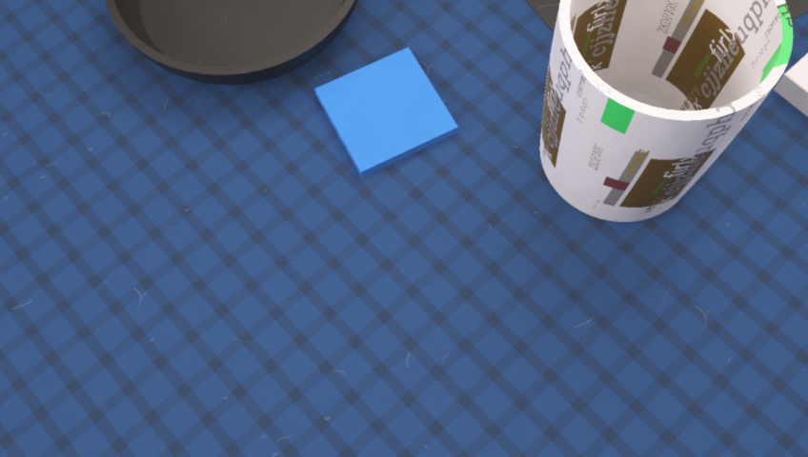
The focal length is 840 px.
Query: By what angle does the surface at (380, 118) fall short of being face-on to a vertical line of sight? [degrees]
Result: 0 degrees
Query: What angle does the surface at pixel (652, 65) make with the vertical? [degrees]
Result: 4 degrees
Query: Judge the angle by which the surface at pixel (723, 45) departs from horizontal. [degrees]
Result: 87 degrees
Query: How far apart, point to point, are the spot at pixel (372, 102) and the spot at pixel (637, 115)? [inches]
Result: 6 inches
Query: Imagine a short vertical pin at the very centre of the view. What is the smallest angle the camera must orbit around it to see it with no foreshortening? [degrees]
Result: 67 degrees
